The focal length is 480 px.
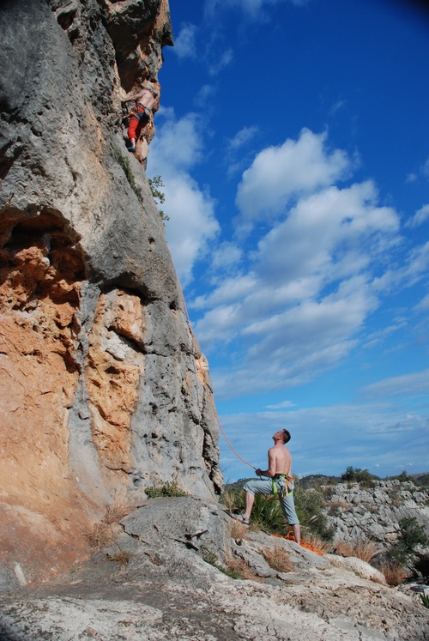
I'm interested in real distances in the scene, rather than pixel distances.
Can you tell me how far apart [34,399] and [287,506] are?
4.92 meters

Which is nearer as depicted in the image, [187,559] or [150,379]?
[187,559]

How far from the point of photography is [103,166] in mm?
8617

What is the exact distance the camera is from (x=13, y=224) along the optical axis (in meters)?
6.82

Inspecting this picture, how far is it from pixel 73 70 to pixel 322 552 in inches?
388

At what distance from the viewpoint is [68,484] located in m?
6.93

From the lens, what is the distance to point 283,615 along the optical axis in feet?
16.4

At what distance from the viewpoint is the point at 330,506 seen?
94.3 ft

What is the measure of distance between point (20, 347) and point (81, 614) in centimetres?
409

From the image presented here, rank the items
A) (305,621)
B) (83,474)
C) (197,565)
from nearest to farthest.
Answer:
(305,621) → (197,565) → (83,474)

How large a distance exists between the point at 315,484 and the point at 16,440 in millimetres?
36743

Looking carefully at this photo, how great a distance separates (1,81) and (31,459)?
4.95 meters

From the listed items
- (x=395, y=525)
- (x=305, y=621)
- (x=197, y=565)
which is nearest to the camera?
(x=305, y=621)

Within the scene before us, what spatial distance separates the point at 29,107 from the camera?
6.55 metres

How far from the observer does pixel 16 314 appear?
286 inches

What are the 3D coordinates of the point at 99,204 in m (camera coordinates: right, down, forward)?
(-1.95, -1.95, 8.16)

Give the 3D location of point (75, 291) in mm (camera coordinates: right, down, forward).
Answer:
(-2321, -486, 8047)

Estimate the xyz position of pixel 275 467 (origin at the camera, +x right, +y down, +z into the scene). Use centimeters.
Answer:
(112, 267, 880)

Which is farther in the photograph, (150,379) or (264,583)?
(150,379)

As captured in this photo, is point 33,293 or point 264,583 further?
point 33,293

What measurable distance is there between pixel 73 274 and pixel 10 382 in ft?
6.93

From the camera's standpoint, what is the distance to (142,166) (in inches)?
496

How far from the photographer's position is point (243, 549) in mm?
7141
